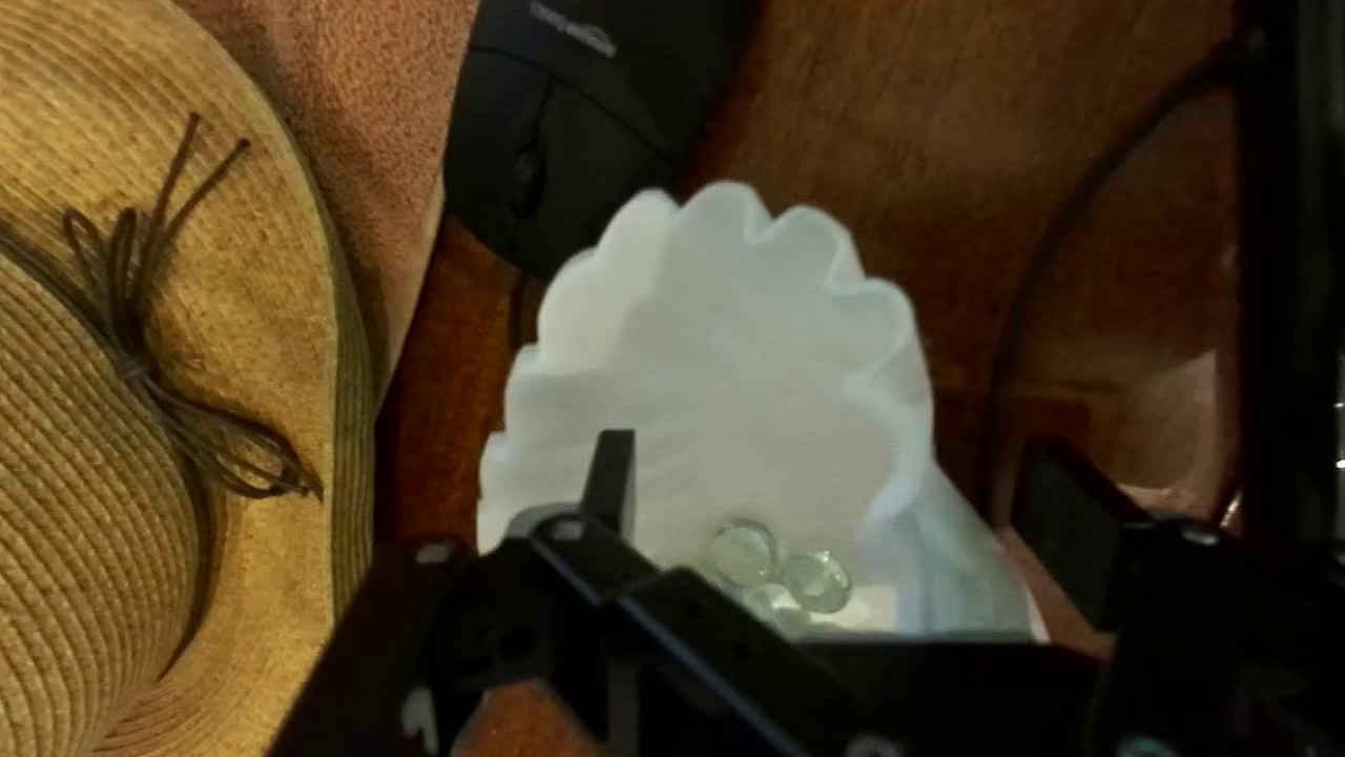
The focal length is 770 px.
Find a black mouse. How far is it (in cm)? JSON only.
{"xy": [567, 126], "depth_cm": 17.2}
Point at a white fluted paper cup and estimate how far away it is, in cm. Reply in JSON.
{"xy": [725, 347], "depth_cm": 16.4}
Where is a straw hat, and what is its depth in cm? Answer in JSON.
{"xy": [96, 464], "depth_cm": 19.2}
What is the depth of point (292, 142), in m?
0.194
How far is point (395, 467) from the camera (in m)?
0.235
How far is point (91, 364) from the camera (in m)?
0.197
